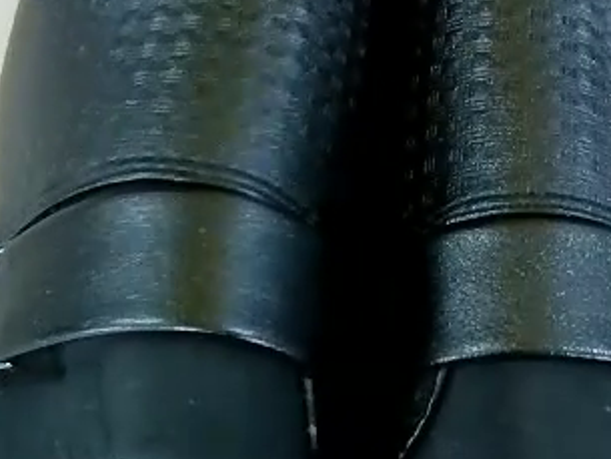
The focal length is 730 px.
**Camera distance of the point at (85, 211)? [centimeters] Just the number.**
10.2

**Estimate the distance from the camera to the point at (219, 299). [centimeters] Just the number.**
9.6

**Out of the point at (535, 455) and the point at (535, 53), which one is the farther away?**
point at (535, 53)

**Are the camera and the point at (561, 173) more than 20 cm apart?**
No

